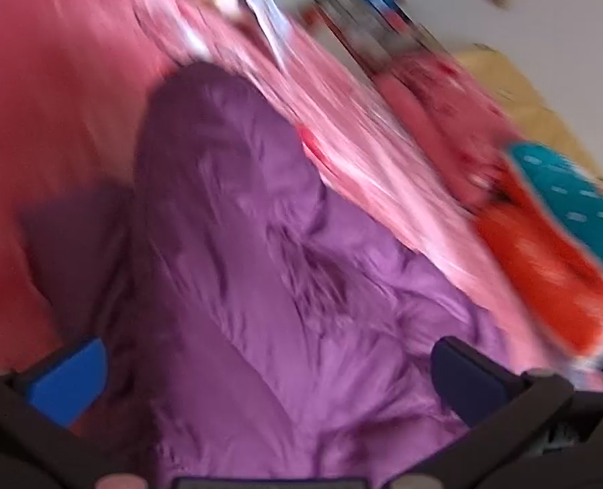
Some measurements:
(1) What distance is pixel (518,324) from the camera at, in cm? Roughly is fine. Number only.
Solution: 123
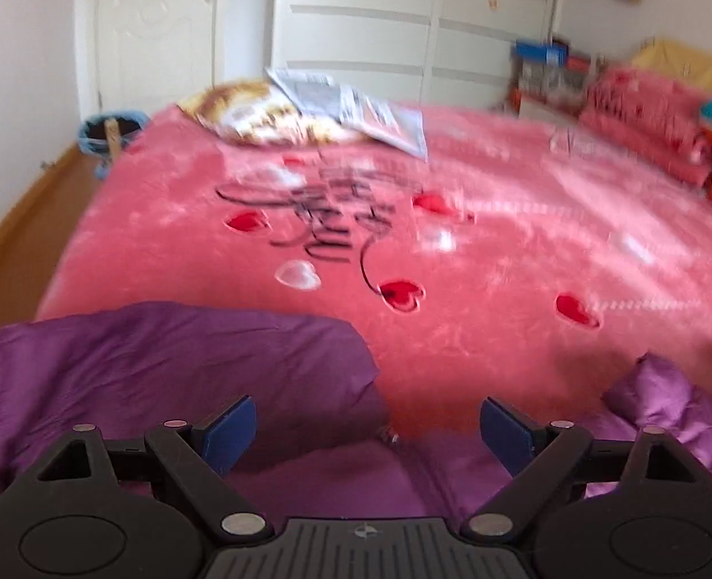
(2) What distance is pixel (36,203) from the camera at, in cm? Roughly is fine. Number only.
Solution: 155
